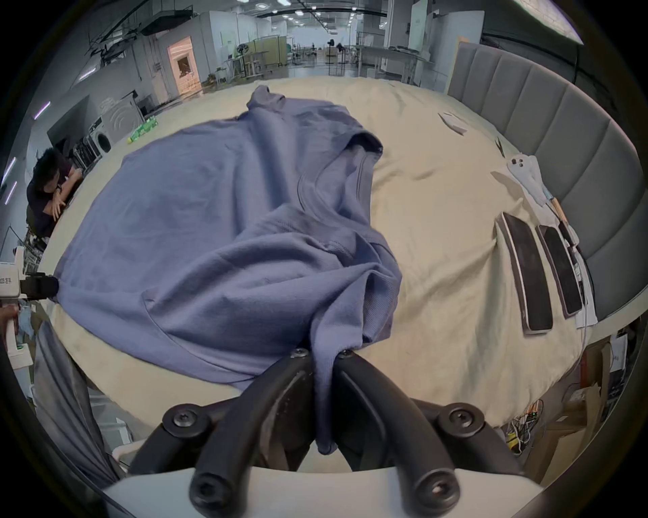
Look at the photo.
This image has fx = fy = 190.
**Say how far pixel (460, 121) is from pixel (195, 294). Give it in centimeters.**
roughly 67.9 cm

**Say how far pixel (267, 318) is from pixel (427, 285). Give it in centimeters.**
roughly 12.7 cm

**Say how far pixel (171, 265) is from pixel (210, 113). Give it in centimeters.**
roughly 51.1 cm

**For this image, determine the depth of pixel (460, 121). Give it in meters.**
roughly 0.357 m

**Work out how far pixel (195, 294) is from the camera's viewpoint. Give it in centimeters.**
roughly 11.9 cm

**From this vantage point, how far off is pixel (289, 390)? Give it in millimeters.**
roughly 63 mm

